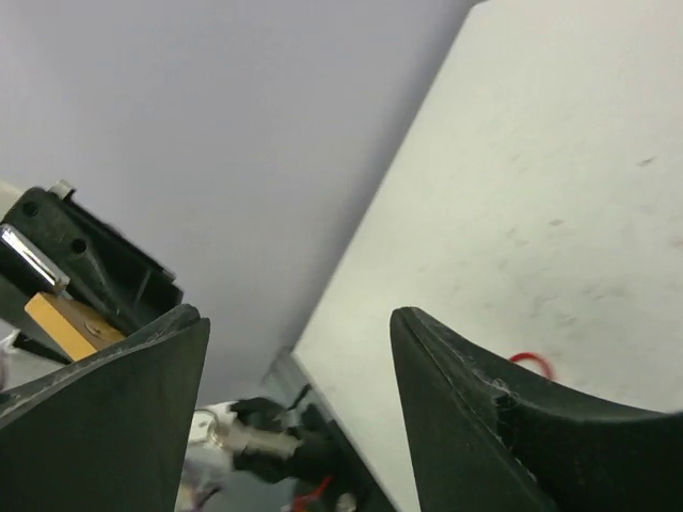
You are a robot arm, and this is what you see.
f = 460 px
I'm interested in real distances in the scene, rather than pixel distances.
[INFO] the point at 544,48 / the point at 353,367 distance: 49.4 centimetres.
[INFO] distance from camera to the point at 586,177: 48.1 centimetres.
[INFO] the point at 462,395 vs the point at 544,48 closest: The point at 462,395.
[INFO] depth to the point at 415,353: 12.0 centimetres.
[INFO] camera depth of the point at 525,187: 54.3 centimetres.
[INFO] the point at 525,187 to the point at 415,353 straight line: 47.4 centimetres.
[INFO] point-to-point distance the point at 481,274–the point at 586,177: 14.5 centimetres.
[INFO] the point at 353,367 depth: 66.0 centimetres.
